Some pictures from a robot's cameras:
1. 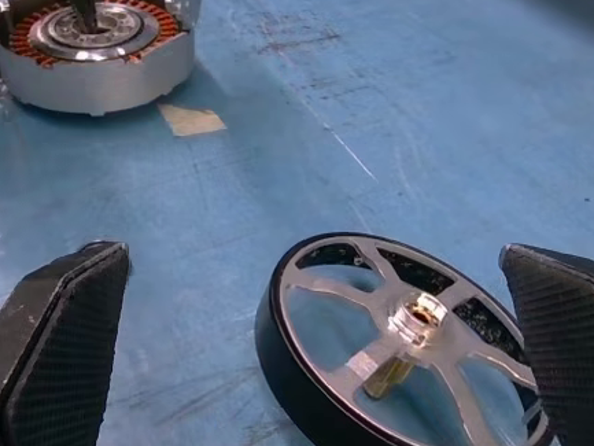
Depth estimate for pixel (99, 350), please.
Around 8.4 centimetres.

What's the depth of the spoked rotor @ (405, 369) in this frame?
It's roughly 15.8 centimetres from the lens.

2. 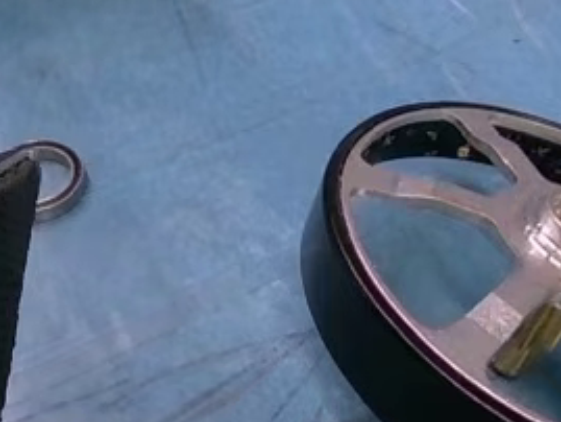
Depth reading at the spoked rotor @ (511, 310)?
Somewhere near 12.5 centimetres.

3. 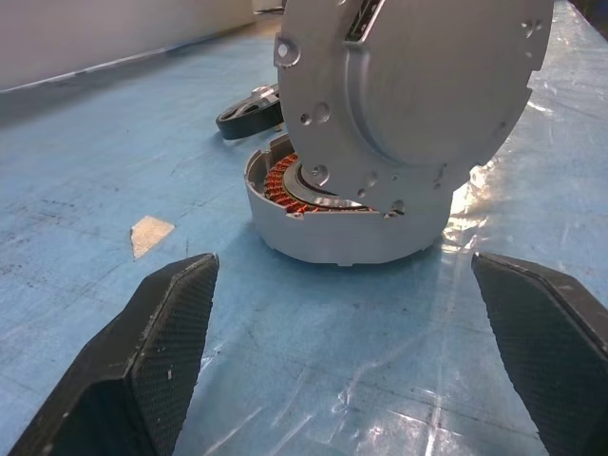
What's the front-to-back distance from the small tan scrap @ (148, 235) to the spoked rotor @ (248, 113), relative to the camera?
Approximately 7.8 centimetres.

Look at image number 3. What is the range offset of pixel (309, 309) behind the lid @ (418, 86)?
Looks like 4.0 centimetres.

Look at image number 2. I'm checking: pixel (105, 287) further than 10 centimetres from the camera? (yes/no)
yes

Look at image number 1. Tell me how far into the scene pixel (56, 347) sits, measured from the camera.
It's 6.9 centimetres away.

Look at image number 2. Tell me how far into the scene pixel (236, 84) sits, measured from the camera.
It's about 20.0 centimetres away.

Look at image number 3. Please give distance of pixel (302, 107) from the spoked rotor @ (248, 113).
approx 17.8 centimetres

